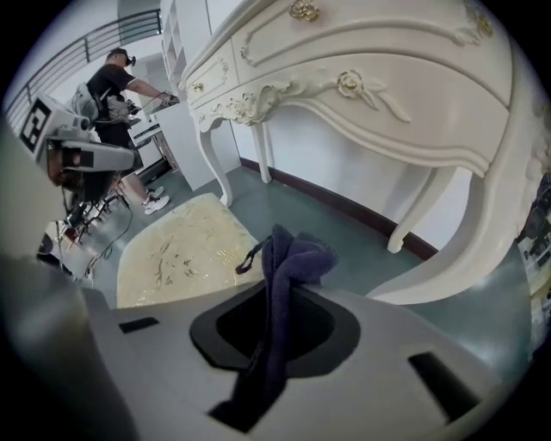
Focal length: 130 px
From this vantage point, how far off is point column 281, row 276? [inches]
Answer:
3.6 inches.
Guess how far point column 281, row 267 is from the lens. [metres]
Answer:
0.094 metres.
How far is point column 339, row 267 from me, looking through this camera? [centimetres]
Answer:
52.9 centimetres.
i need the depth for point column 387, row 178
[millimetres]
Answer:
448 millimetres.
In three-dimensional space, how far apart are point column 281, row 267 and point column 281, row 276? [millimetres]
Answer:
6 millimetres.
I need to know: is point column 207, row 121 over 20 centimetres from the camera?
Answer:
Yes.
